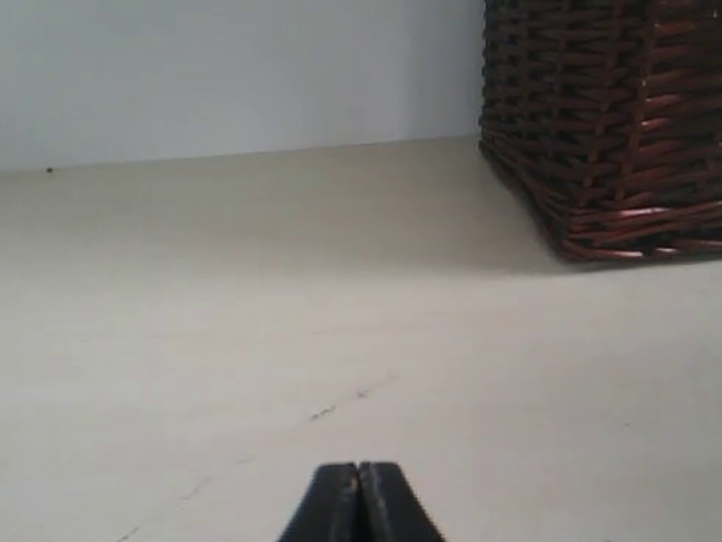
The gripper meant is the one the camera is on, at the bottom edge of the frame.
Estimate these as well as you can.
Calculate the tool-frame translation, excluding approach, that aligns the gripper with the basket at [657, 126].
Right: 6.8 in, up: 1.2 in.
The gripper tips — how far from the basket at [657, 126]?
Approximately 14.7 in.
